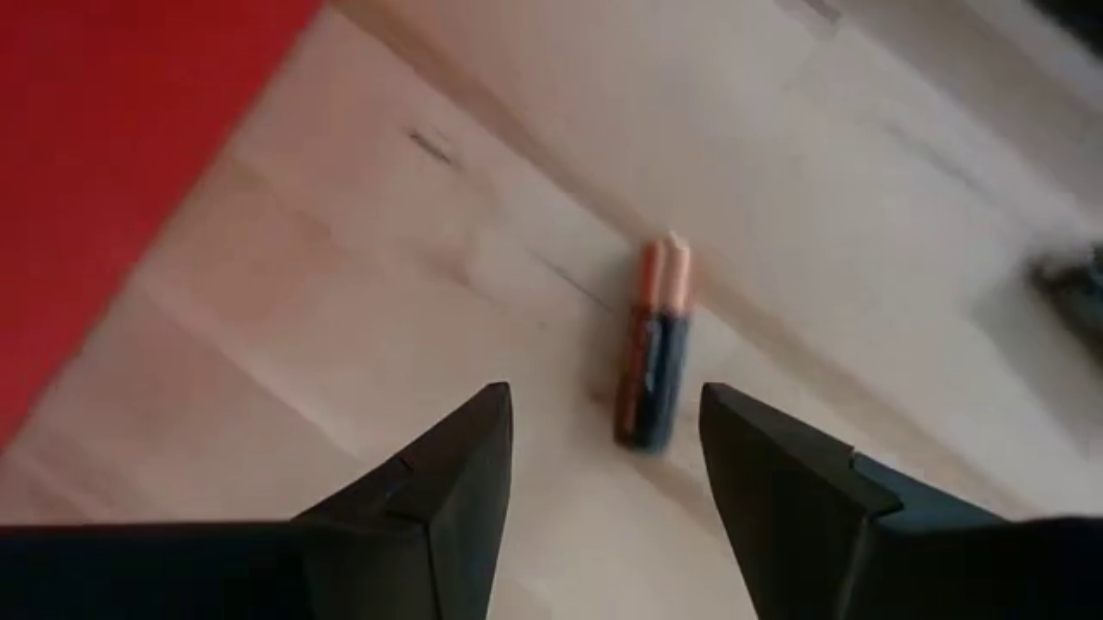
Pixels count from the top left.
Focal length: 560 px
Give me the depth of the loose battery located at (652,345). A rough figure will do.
About 13 centimetres from the camera.
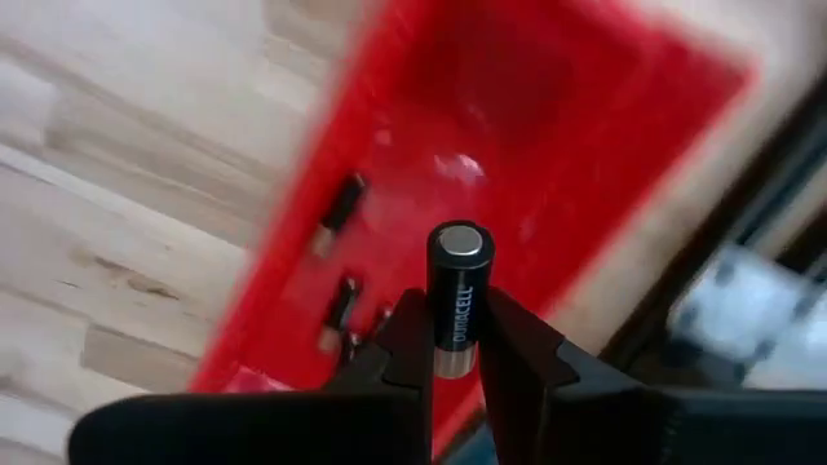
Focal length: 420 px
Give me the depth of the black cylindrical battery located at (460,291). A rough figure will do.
About 8 centimetres from the camera.
